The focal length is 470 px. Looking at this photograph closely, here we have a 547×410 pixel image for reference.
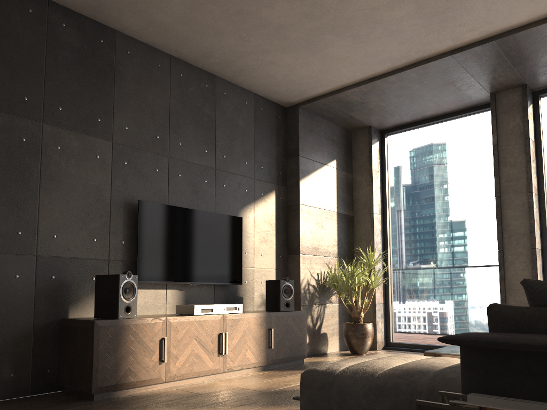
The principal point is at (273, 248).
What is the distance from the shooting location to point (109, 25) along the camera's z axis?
409 cm

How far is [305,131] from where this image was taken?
19.1 ft

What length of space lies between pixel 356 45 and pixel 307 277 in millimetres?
2598

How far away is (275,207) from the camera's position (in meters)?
5.61

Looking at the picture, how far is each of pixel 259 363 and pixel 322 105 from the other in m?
3.18

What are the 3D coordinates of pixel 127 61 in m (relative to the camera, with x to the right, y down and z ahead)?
(-1.31, -1.67, 4.22)

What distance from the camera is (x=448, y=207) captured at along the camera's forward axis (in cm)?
592

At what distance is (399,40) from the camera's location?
435 centimetres

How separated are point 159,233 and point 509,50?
3.69 meters

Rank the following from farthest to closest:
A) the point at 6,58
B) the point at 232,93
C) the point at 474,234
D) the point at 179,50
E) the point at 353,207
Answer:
the point at 353,207, the point at 474,234, the point at 232,93, the point at 179,50, the point at 6,58

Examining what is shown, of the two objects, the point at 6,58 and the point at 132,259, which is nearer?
the point at 6,58

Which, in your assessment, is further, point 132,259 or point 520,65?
point 520,65

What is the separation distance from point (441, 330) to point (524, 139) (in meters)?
2.42

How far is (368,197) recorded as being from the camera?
640cm

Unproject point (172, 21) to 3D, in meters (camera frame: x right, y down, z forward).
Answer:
(-0.86, -1.94, 4.03)

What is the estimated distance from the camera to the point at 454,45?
175 inches

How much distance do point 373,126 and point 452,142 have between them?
107 cm

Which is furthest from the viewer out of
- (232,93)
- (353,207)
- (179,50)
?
(353,207)

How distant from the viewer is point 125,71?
4.19m

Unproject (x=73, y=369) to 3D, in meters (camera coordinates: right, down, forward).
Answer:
(-1.45, 0.88, 3.42)

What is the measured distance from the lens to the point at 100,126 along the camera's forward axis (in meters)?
3.98

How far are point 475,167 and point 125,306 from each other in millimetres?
4434

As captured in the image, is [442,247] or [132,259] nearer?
[132,259]
